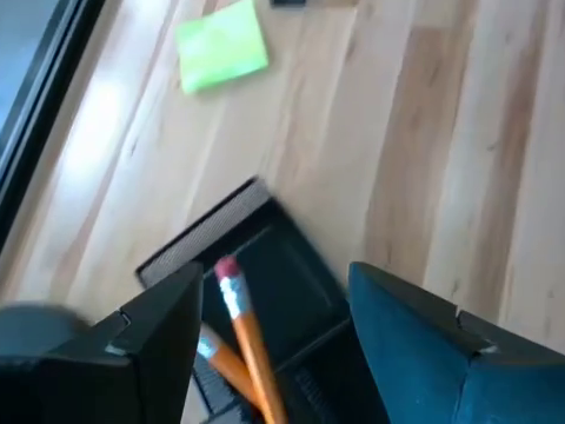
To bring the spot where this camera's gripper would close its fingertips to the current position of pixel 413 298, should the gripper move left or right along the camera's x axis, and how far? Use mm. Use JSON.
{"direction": "right", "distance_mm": 28}

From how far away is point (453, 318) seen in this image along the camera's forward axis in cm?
7.5

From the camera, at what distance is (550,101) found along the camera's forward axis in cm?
26.6

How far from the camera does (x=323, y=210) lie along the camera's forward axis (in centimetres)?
28.1

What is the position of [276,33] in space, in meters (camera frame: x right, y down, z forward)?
(-0.006, -0.156, 0.335)

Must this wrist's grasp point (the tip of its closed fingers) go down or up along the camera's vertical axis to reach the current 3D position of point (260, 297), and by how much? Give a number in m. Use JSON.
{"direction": "down", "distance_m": 0.040}

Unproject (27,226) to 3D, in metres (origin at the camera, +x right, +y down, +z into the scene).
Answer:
(-0.243, 0.014, 0.341)

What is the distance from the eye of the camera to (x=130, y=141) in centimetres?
34.0

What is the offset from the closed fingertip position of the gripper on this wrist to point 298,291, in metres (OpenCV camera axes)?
(0.010, 0.035, 0.155)

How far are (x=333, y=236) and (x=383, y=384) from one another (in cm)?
18.6

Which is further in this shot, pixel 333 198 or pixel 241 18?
pixel 241 18

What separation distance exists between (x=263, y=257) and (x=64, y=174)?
21.9 centimetres

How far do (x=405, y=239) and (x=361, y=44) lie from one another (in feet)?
0.529

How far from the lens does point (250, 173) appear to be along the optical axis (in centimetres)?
30.2

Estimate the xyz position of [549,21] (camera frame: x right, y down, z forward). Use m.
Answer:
(0.184, -0.132, 0.281)

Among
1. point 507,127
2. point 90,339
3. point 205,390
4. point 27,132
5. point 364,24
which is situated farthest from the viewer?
point 27,132

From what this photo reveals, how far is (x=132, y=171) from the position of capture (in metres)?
0.330

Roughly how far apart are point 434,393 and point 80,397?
60 millimetres

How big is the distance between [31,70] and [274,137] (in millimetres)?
1999

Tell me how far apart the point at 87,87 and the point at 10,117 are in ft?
5.754

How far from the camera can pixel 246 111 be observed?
31.9 centimetres

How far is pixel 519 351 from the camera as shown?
6.4 cm

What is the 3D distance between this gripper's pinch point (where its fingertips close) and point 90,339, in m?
0.059

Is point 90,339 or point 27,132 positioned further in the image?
point 27,132

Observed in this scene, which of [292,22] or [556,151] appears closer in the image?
[556,151]

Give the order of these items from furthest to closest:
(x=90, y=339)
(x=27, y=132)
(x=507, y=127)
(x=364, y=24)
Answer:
(x=27, y=132)
(x=364, y=24)
(x=507, y=127)
(x=90, y=339)

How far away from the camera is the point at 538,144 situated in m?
0.260
